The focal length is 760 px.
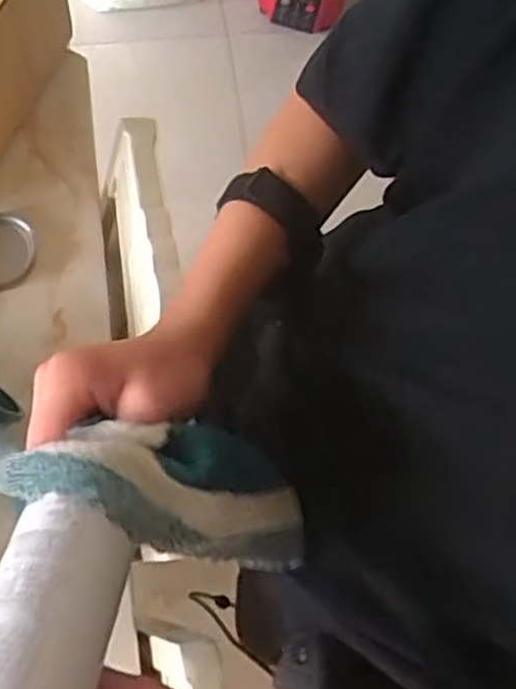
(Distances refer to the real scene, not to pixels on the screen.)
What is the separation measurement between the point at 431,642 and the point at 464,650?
0.128 ft

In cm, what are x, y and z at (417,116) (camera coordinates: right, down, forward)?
(8.2, -11.8, 39.2)

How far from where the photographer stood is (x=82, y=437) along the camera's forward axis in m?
0.342

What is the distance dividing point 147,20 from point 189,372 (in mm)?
1551

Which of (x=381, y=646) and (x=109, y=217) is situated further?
(x=109, y=217)

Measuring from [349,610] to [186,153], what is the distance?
149.1 centimetres

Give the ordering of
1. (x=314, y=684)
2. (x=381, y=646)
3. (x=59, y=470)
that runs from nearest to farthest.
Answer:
(x=59, y=470) < (x=314, y=684) < (x=381, y=646)

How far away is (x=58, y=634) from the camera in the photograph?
0.289m

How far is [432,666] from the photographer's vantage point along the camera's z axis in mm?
441

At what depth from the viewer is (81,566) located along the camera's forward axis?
308mm

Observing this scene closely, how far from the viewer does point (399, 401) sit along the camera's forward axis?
37.5 centimetres

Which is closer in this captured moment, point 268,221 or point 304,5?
point 268,221

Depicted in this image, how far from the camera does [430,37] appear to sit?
365mm

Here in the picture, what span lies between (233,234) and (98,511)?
0.619ft

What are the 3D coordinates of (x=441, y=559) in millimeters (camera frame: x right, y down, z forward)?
(80, 94, 367)

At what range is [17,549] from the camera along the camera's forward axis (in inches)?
12.05

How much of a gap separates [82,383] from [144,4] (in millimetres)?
1548

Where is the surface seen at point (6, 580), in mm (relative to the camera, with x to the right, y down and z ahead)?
(-97, 90, 296)

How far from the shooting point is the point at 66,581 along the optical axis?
0.985 feet

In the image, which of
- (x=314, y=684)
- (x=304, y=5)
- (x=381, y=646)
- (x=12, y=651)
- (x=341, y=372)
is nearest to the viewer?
(x=12, y=651)

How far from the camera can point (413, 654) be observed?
45.4cm

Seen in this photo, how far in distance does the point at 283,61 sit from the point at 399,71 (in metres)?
1.600
